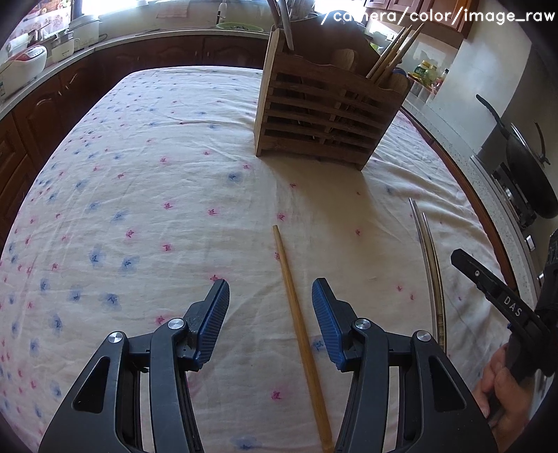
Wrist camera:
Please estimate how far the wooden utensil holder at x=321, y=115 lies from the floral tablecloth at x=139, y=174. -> Around 18.9 cm.
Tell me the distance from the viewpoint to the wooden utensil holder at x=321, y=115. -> Around 19.1 cm.
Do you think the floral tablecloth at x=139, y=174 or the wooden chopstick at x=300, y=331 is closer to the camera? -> The wooden chopstick.
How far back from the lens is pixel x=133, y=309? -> Around 11.6 cm.
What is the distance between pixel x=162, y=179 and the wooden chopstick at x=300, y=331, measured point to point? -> Around 17.4 cm.
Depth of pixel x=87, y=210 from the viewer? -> Around 14.4 cm.
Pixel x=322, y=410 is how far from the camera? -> Around 10.1 cm.
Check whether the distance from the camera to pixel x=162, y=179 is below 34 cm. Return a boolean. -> True
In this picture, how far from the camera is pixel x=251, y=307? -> Around 13.6 cm.
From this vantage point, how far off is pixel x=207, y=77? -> Around 35.1 cm.
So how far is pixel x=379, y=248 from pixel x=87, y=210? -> Around 27.8 cm.
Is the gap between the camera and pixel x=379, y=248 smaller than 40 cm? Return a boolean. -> True
